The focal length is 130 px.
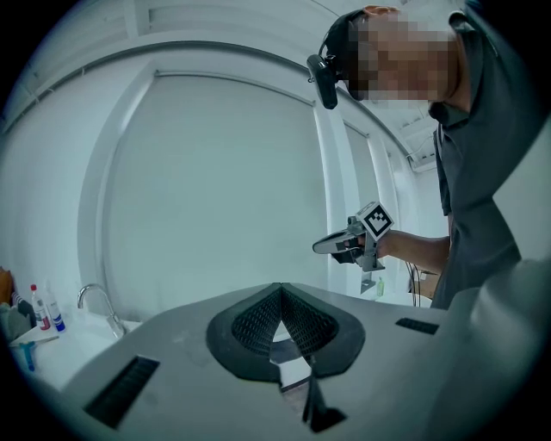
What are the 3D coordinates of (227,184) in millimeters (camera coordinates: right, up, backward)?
(-278, 202, -700)

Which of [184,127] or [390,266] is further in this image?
[390,266]

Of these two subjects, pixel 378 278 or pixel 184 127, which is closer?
pixel 184 127

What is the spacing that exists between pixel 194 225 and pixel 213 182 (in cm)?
25.9

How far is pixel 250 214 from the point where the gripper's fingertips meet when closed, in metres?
0.66

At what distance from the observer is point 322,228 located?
3.126ft

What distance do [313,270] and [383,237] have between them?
724 millimetres

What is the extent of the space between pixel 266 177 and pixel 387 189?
1.50 meters

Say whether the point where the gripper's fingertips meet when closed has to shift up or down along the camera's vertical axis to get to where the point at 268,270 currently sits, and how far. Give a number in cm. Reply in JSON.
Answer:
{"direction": "down", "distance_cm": 25.0}

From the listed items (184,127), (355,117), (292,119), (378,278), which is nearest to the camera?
(184,127)

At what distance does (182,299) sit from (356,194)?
53.59 inches

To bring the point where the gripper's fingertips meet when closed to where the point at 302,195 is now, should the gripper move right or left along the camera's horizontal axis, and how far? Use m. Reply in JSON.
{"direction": "right", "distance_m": 0.174}

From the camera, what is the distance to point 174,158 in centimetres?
58.1

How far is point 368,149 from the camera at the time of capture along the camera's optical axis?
1.39 meters

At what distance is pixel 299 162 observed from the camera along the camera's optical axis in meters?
0.91

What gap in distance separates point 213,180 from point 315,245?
2.094 feet

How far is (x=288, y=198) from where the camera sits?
851mm

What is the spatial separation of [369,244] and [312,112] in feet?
4.42

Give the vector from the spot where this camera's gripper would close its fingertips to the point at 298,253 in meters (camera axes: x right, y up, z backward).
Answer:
(0.137, -0.172, -0.744)

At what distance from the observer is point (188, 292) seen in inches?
22.58

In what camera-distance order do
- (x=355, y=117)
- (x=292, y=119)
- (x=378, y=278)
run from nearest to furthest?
(x=292, y=119), (x=355, y=117), (x=378, y=278)

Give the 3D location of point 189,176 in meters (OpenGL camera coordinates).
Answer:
(-0.477, 0.243, -0.618)

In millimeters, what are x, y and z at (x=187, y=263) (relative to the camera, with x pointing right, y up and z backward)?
(-471, -231, -588)

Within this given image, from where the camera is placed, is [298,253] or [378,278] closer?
[298,253]

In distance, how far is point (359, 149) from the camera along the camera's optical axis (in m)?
1.28

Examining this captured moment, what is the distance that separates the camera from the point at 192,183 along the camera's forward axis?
2.042ft

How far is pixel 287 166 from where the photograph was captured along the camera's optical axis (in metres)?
0.86
